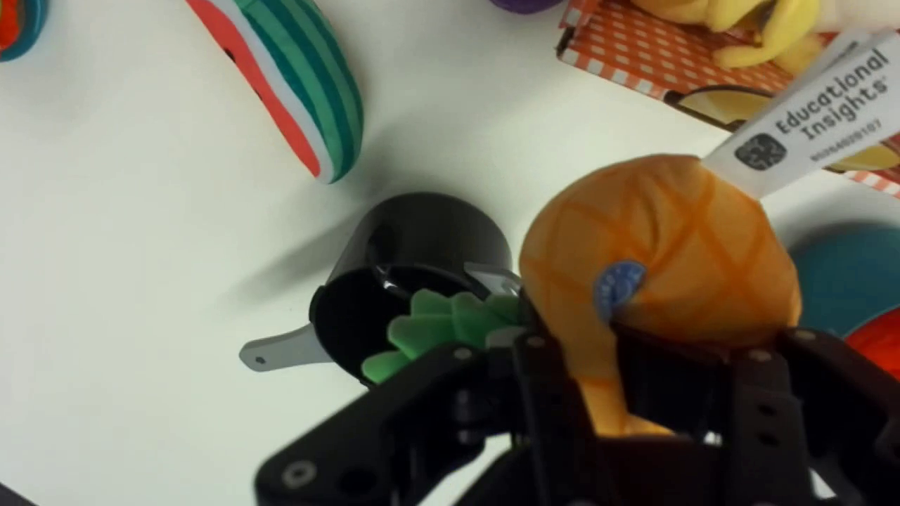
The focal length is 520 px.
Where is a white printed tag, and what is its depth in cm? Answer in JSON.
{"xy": [832, 114], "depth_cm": 11.3}
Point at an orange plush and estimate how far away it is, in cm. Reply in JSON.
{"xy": [651, 211], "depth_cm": 13.3}
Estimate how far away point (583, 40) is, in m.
0.210
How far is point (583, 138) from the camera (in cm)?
31.4
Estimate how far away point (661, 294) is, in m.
0.130
